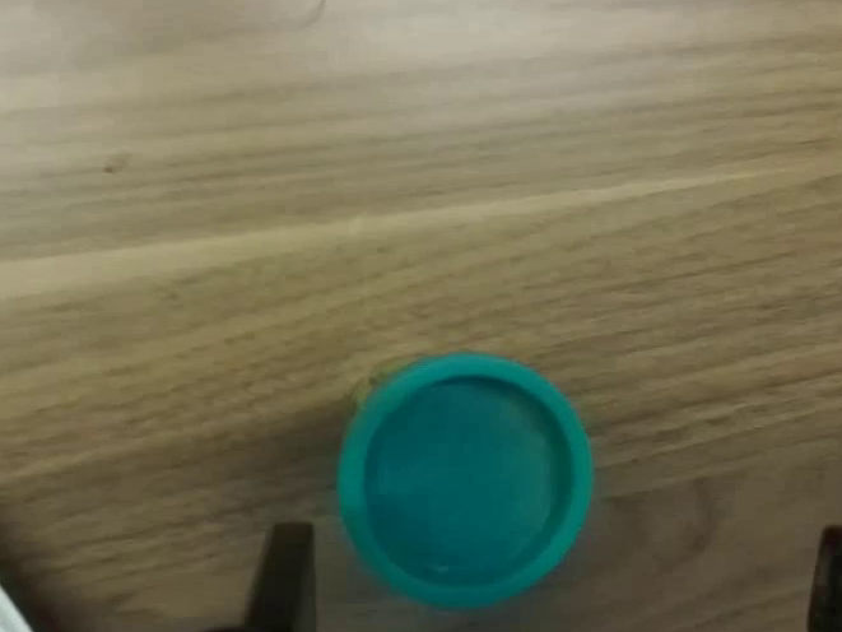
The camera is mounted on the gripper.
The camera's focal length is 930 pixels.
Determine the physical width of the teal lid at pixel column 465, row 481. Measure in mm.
51 millimetres
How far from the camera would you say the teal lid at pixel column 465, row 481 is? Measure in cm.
18.7 centimetres
